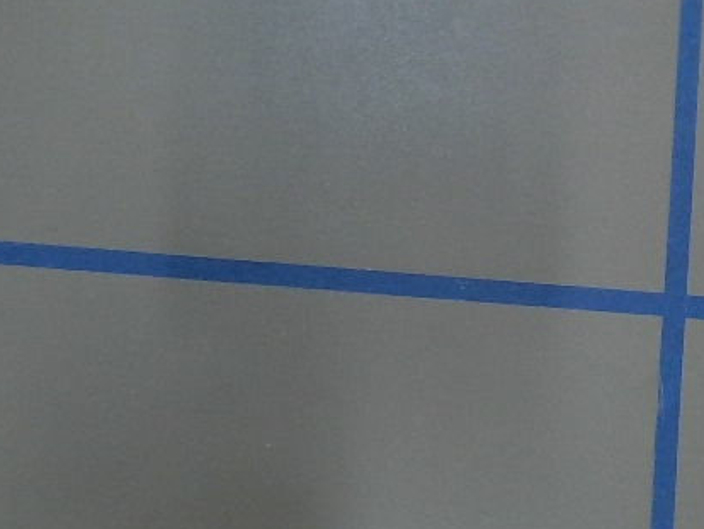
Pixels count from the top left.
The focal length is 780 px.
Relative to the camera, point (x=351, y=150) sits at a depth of 344 mm.
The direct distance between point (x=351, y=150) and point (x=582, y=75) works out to 108 mm.
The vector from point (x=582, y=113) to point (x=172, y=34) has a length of 182 mm.
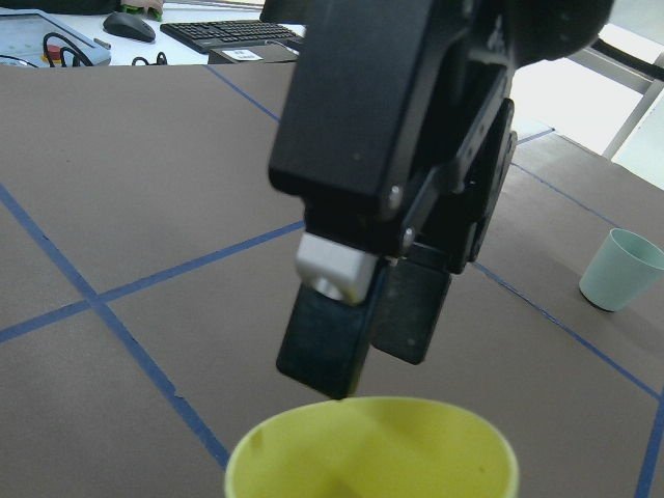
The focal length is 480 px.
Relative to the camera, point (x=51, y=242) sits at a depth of 404 mm.
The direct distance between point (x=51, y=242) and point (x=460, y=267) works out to 355 mm.
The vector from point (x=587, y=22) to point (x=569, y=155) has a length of 1052 mm.
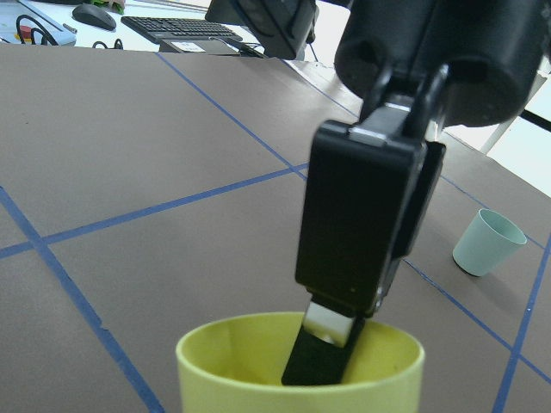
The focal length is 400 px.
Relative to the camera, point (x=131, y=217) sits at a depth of 427 mm.
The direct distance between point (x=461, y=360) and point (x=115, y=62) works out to 696 mm.
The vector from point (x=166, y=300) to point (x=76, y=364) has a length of 92 mm.
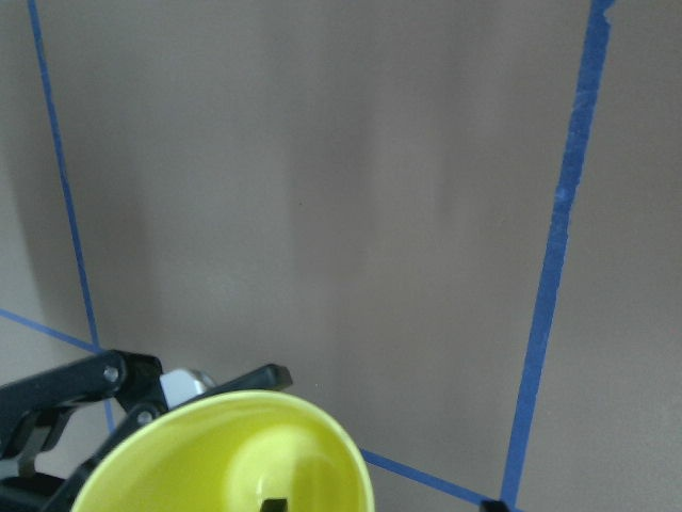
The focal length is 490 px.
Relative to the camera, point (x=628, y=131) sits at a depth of 223 mm.
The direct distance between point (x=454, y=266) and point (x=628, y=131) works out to 108 mm.
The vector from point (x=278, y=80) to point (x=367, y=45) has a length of 61 mm.
